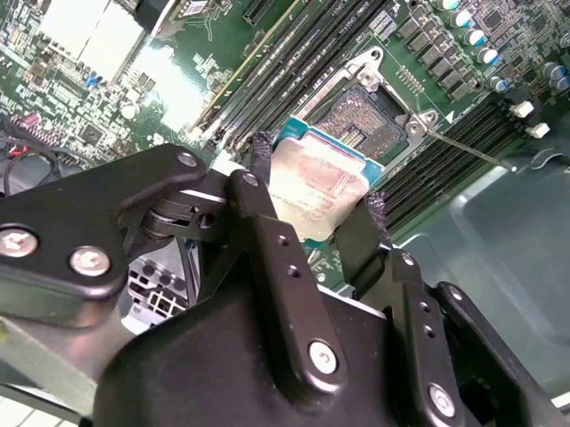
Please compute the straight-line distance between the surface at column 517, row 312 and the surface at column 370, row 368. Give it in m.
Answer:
roughly 0.148 m
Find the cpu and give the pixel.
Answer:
column 313, row 198
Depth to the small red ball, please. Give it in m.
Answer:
I don't see a small red ball.
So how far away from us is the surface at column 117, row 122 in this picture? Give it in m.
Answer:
roughly 0.232 m
